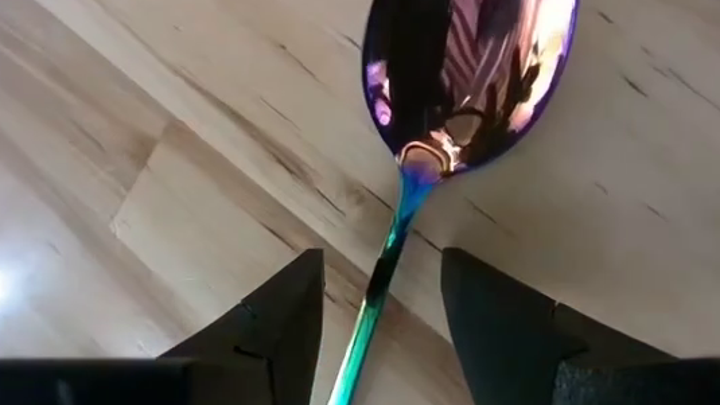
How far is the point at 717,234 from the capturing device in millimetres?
84

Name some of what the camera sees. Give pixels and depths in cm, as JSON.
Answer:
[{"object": "iridescent purple spoon", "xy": [467, 57], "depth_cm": 8.2}]

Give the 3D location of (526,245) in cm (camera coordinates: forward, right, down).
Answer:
(9.2, 3.5, 0.9)

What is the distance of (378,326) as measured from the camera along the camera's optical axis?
0.337 feet

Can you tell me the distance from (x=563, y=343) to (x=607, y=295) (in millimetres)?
35

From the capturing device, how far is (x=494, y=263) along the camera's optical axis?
0.094 meters

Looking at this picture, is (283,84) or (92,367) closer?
(92,367)

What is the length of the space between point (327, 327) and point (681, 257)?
0.076 m

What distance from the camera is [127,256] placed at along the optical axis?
11.6 cm

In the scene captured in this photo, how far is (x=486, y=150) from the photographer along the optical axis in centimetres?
8.5

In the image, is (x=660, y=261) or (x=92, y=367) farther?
(x=660, y=261)

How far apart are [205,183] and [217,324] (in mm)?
50

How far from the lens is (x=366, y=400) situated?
106 mm

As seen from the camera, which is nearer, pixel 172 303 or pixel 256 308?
pixel 256 308

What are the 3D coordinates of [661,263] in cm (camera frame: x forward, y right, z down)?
(8.7, 5.9, 1.2)

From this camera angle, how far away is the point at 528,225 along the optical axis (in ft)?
0.300

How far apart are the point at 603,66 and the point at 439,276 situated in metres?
0.053

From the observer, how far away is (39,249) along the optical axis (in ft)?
0.404
